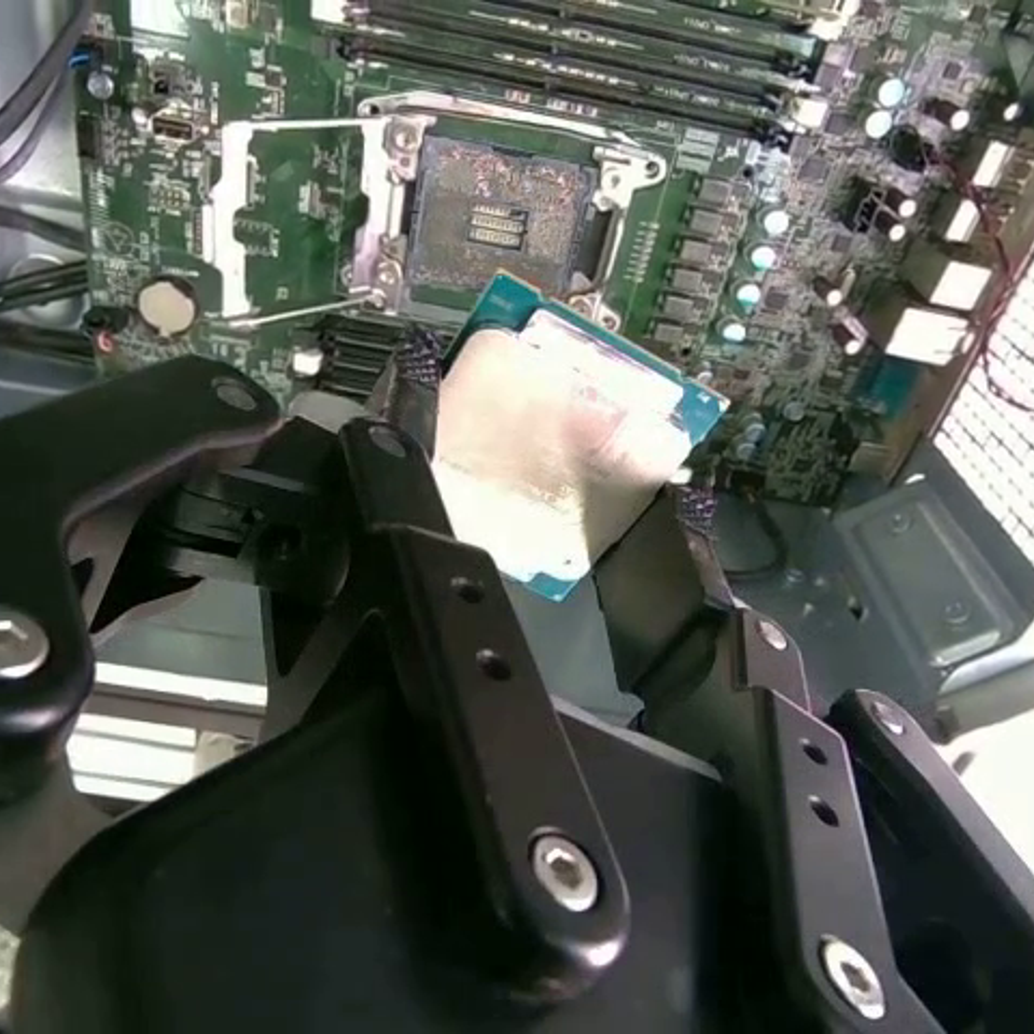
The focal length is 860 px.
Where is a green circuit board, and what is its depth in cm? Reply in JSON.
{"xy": [727, 113], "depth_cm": 27.2}
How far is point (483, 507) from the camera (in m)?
0.144
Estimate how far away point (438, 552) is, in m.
0.089
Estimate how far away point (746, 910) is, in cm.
7.4
